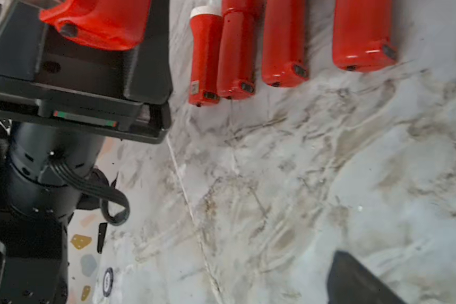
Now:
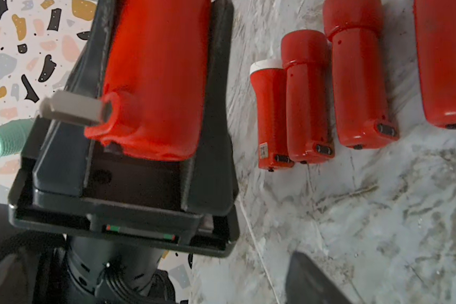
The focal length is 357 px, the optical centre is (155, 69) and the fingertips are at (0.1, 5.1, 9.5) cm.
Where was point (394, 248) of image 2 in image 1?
[291, 165]
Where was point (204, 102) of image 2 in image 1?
[150, 1]
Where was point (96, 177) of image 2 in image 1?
[46, 67]
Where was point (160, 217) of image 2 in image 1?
[104, 103]
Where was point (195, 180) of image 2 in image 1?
[138, 71]
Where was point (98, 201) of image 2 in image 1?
[48, 86]
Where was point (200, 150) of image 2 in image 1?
[144, 45]
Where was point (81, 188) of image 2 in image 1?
[33, 72]
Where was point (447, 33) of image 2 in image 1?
out of view
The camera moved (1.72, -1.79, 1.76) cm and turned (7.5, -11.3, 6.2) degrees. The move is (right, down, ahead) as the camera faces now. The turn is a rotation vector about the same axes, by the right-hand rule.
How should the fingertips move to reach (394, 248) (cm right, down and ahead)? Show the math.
Match in image 1: (291, 165)
Lens distortion: small, but non-square pixels can throw off triangulation
Depth by eye ≈ 24.8 cm
Right of the camera ≈ 16.6 cm
Down from the camera ≈ 11.6 cm
From the fingertips = (right, down, depth) - fingertips = (16.6, 11.6, 24.8) - (0.1, 5.1, 9.5) = (16.5, 6.5, 15.3) cm
Would closing now pinch that exact spot? no
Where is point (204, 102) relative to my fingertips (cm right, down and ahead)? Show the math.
Match in image 1: (150, 1)
Lens distortion: small, but non-square pixels can throw off triangulation
Depth by eye ≈ 13.1 cm
Right of the camera = (x - centre x) * depth / focal length = (204 - 155) * 13.1 / 357 = 1.8 cm
Down from the camera = (y - centre y) * depth / focal length = (102 - 69) * 13.1 / 357 = 1.2 cm
From the fingertips = (right, down, depth) - fingertips = (1.8, 1.2, 13.1) - (0.1, 5.1, 9.5) = (1.7, -3.9, 3.6) cm
Would closing now pinch that exact spot? no
